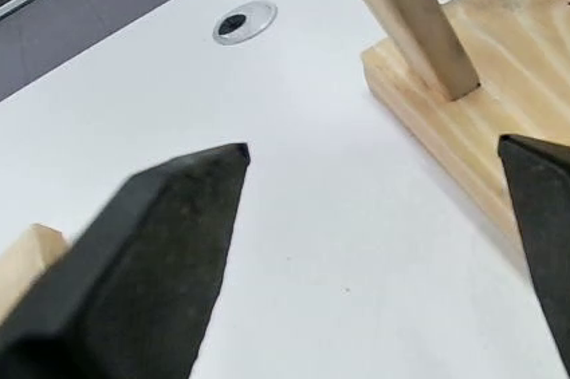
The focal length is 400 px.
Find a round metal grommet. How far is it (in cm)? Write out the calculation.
Location: (251, 19)
Edges: (213, 38), (275, 7)
Span in pixels = √((275 − 213)² + (38 − 7)²) = 69 px
True span ≈ 5.9 cm
Distance = focal length × true span ÷ span in pixels = 400 × 5.9 ÷ 69 = 34.2 cm
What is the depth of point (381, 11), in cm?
16.8
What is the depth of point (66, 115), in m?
0.337
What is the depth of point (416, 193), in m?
0.192
